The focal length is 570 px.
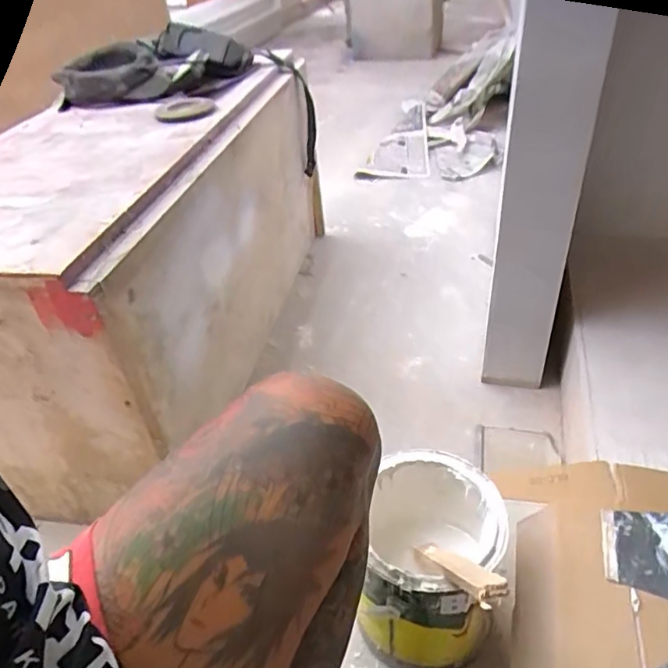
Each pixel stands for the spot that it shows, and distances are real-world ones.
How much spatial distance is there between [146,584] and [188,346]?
0.448 metres

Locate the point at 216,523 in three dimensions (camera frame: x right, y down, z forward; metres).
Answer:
(-0.076, 0.123, 0.370)

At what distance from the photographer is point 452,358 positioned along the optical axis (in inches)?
40.49

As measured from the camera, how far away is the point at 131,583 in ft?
1.165

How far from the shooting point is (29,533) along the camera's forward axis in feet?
0.997

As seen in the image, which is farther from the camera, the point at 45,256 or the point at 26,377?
the point at 26,377

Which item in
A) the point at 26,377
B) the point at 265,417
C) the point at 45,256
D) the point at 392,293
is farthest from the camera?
the point at 392,293

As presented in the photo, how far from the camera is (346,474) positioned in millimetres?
406

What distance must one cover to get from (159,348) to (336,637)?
0.400 meters

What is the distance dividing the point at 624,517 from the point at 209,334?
586mm

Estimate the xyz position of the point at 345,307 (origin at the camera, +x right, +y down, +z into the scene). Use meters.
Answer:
(0.024, -0.056, 1.227)

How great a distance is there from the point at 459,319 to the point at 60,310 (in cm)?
79.8

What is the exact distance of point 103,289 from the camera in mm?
574

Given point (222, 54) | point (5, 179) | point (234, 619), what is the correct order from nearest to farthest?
1. point (234, 619)
2. point (5, 179)
3. point (222, 54)

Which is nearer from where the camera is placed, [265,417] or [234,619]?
[234,619]

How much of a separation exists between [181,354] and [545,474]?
485mm

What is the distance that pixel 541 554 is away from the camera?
0.655 meters

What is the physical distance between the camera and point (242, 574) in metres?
0.365

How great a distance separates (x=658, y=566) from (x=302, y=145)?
3.417 feet

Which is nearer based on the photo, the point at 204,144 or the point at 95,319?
the point at 95,319

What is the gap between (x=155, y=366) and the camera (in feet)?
2.263

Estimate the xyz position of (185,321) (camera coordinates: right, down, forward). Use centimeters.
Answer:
(-19.6, -1.7, 75.1)

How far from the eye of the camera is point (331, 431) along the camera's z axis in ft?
1.345
